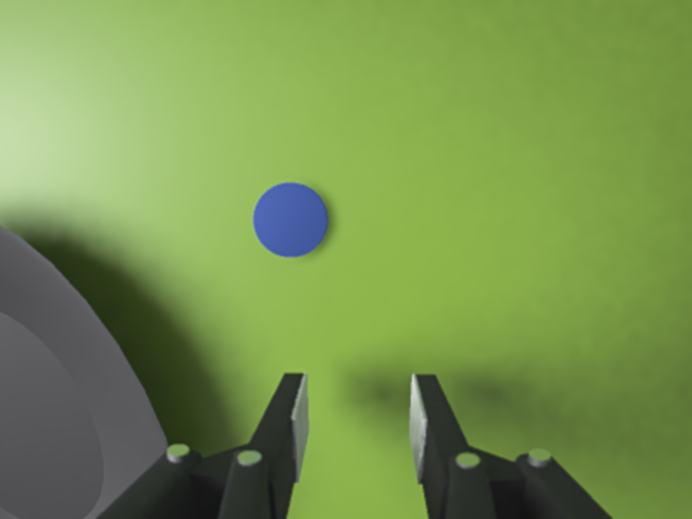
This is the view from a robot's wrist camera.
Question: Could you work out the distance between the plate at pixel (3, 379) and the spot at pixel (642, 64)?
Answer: 27.2 cm

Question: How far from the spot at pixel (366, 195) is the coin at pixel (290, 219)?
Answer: 2.5 cm

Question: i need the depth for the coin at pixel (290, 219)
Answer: 14.6 cm

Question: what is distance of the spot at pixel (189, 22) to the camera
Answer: 13.9 cm

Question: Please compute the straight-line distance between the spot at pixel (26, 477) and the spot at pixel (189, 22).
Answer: 19.8 cm

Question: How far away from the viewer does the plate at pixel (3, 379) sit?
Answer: 15.6 cm

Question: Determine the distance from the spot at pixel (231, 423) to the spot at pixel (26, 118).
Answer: 13.5 cm

